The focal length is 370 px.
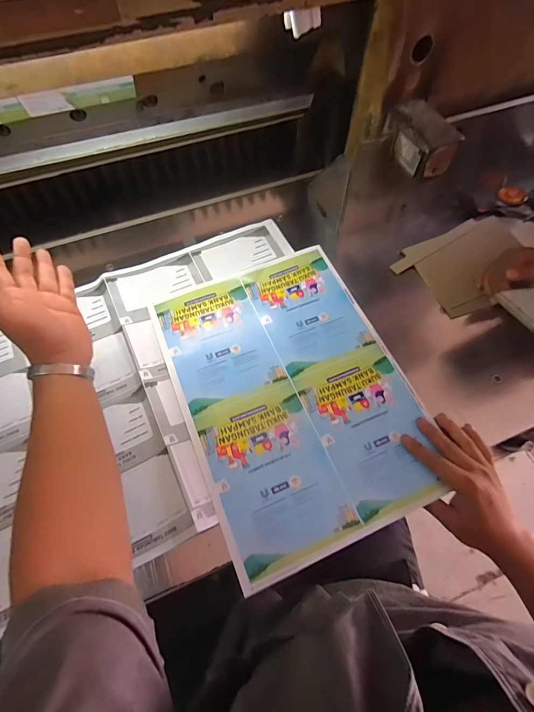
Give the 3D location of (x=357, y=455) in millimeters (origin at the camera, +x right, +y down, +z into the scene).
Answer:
(122, 135, 493)

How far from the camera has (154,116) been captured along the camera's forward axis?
54.1 cm

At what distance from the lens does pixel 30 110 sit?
0.446m

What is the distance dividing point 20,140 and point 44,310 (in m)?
0.273

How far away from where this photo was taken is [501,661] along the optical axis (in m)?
0.196

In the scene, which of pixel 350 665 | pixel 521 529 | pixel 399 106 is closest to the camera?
pixel 350 665

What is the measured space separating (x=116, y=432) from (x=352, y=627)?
390 millimetres

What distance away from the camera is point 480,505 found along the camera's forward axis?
0.440 meters

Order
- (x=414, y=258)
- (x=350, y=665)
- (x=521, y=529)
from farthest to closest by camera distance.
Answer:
(x=414, y=258) > (x=521, y=529) > (x=350, y=665)

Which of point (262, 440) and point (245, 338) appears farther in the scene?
point (245, 338)

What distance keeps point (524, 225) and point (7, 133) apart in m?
0.836

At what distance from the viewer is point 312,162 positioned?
2.526ft

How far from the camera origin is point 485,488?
0.441 meters

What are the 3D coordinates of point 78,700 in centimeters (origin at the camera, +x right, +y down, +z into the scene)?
(-10.8, 19.8, 21.0)

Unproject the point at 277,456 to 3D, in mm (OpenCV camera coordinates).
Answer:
(14, 136, 492)

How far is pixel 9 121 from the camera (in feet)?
1.506

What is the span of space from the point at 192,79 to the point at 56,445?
0.491 metres

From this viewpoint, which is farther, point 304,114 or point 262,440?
point 304,114

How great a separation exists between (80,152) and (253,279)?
326 mm

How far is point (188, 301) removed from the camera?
1.998 ft

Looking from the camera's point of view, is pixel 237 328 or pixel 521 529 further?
pixel 237 328

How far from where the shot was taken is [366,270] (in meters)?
0.727

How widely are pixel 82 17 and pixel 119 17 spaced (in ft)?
0.110
